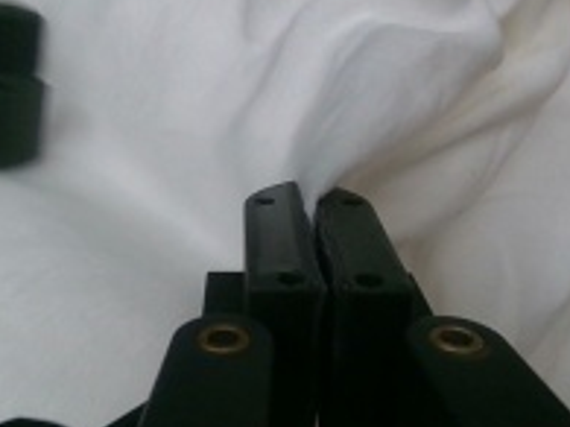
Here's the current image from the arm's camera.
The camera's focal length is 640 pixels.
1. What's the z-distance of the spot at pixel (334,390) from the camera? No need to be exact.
8 centimeters.
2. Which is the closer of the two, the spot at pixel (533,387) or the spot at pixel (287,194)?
The spot at pixel (533,387).
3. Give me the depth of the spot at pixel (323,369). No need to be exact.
8 centimeters.
